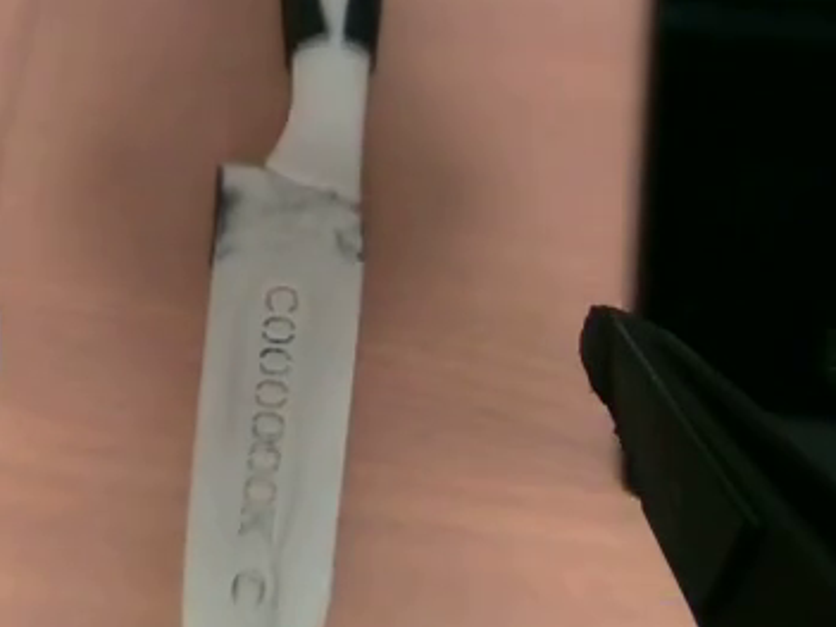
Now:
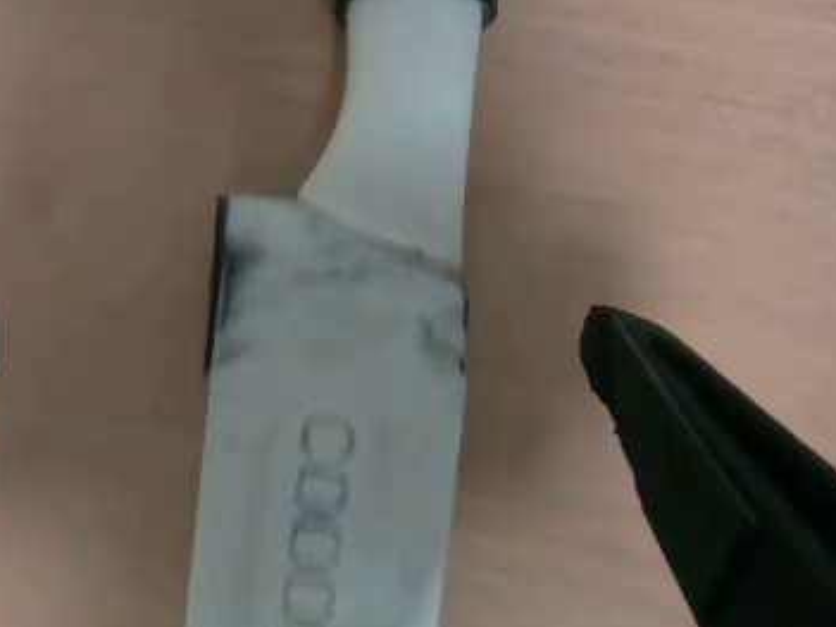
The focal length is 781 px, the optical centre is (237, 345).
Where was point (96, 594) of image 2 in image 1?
[146, 405]
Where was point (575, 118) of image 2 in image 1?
[435, 122]
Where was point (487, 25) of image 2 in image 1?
[377, 69]
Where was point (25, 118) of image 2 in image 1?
[104, 131]
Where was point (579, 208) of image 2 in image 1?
[439, 175]
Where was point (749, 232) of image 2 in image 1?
[546, 187]
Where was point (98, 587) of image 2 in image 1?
[147, 401]
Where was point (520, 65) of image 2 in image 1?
[400, 93]
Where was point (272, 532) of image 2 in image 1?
[249, 354]
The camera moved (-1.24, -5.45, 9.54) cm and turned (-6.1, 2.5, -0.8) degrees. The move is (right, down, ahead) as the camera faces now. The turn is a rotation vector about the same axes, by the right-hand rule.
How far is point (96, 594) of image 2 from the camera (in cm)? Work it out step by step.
Match in image 1: (146, 405)
Lens distortion: small
Corrected for the turn = (146, 405) rotated by (6.1, -2.5, 0.8) degrees = (111, 320)
Shift in y = 320 − 594 = -274 px
Pixels from centre = 320 − 345 = -25 px
Depth = (focal length × move down − pixels from centre × move ahead) / shift = (781 × (-5.45) − (-25) × 9.54) / (-274) = (-4256.45 − (-238.5)) / (-274) = -4017.95 / (-274) = 14.7 cm
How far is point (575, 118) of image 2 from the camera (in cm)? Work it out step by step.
Match in image 1: (435, 122)
Lens distortion: small
Corrected for the turn = (435, 122) rotated by (6.1, -2.5, 0.8) degrees = (409, 34)
Shift in x = 409 − 575 = -166 px
Pixels from centre = 409 − 237 = 172 px
Depth = (focal length × move right − pixels from centre × move ahead) / shift = (781 × (-1.24) − 172 × 9.54) / (-166) = (-968.44 − 1640.88) / (-166) = -2609.32 / (-166) = 15.7 cm
